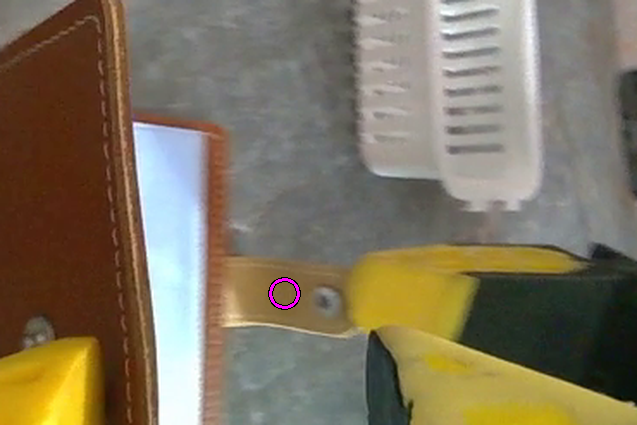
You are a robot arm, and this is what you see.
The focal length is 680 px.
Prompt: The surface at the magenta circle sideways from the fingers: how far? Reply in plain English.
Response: I'd say 0.013 m right.

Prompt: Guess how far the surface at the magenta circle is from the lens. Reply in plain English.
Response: The surface at the magenta circle sits about 0.208 m away.

